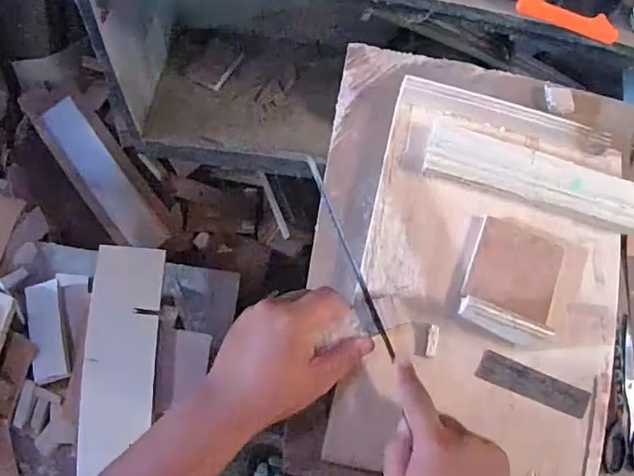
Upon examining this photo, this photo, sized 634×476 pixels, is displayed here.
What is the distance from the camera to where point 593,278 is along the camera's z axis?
0.48 metres

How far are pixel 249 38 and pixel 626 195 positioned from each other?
756mm

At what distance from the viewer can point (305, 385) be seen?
0.40 metres

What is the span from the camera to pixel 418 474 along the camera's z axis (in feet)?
1.19

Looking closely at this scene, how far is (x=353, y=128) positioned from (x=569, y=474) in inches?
15.04

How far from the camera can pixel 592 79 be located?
980 mm

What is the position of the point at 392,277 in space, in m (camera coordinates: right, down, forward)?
(0.064, 0.034, 0.467)

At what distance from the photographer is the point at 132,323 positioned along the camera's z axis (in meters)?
0.81

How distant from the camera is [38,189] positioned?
1.38 meters

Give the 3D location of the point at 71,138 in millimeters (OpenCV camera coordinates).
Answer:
(-667, -256, 1381)

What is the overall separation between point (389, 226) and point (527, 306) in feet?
0.47

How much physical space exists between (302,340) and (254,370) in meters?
0.04

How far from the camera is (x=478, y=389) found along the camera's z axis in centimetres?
43.8

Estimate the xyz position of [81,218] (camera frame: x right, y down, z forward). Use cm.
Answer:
(-63.3, -4.5, 140.0)

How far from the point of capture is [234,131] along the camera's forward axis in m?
1.08

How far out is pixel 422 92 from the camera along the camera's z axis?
1.711 feet
